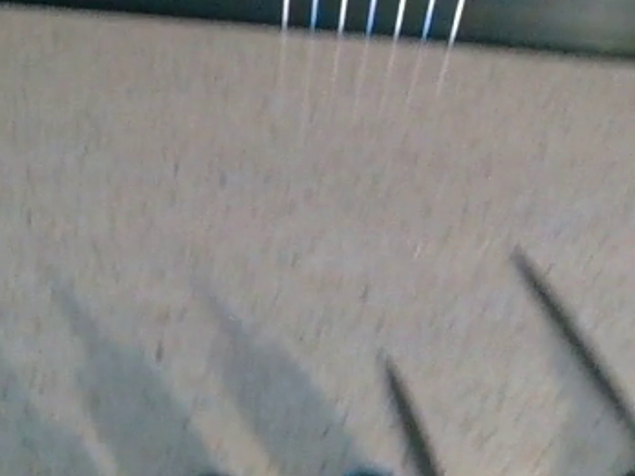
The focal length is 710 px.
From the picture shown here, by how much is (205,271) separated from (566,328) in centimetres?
16.5

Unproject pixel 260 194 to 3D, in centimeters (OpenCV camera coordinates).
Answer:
(-2.9, -2.2, 36.2)

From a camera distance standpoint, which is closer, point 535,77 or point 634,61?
point 535,77

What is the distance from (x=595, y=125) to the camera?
423mm

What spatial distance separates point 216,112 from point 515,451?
23.8 cm

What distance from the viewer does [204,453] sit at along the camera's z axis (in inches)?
10.60

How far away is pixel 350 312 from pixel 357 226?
2.05 inches

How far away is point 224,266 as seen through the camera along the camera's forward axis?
1.079 feet

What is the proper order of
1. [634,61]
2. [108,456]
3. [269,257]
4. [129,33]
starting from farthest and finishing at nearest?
1. [634,61]
2. [129,33]
3. [269,257]
4. [108,456]

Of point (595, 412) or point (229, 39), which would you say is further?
point (229, 39)

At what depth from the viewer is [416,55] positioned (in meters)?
0.46

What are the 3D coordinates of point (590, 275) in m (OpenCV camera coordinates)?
(0.131, 0.018, 0.344)

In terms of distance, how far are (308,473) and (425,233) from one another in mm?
137

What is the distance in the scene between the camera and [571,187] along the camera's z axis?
1.260 feet

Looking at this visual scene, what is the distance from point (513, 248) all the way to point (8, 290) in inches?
9.32

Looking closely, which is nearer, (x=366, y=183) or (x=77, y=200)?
(x=77, y=200)

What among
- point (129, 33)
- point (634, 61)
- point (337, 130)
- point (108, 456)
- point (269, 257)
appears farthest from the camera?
point (634, 61)

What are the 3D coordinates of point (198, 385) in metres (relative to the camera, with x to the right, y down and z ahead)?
(-0.048, 0.060, 0.288)

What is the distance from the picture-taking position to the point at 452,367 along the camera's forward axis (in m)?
0.30

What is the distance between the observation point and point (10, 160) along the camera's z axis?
0.36 m

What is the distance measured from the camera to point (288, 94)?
41.7cm

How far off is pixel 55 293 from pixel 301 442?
4.99 inches

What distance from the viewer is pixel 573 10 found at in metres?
0.46
